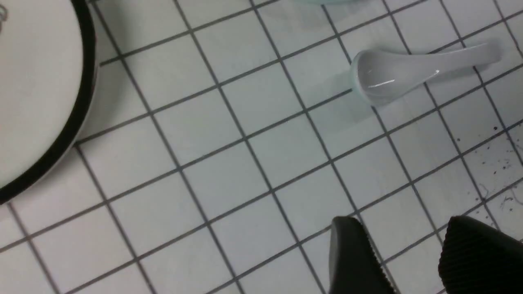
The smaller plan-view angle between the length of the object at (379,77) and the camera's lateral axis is 8°.
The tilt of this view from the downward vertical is 13°.
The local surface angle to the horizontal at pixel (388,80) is 1°.
